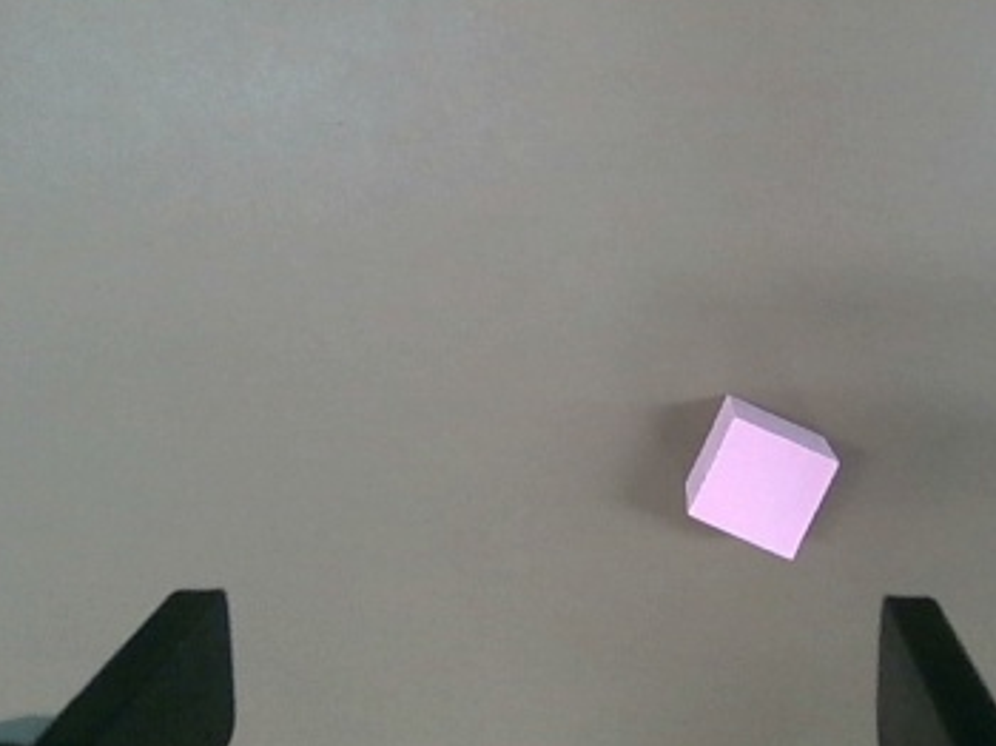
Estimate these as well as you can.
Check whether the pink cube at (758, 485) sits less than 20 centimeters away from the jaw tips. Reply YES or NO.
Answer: NO
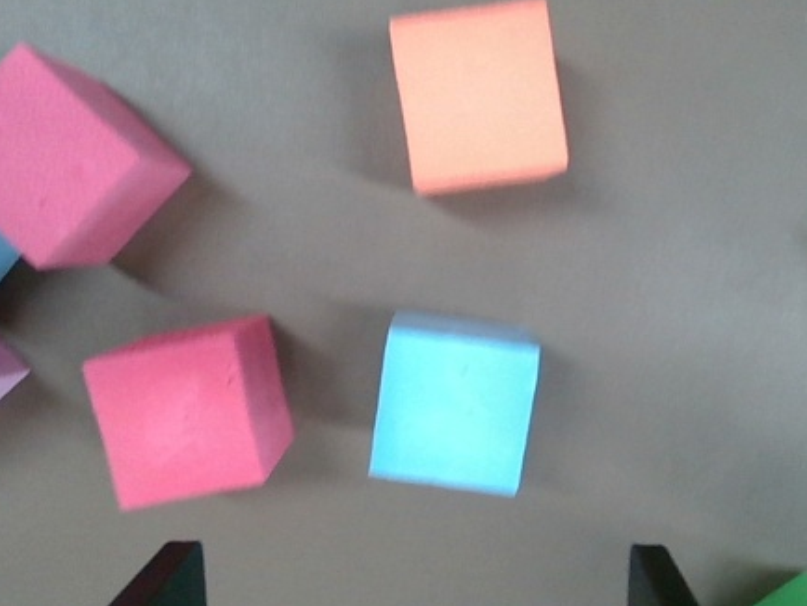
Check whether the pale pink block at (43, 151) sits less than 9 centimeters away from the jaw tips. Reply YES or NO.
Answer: NO
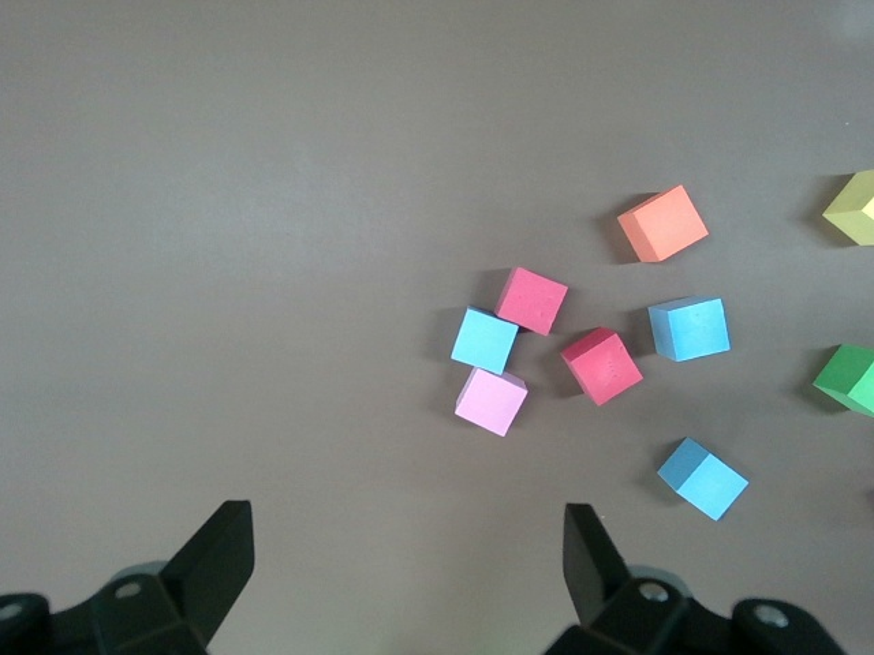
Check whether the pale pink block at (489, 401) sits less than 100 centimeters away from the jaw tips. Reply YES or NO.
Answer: YES
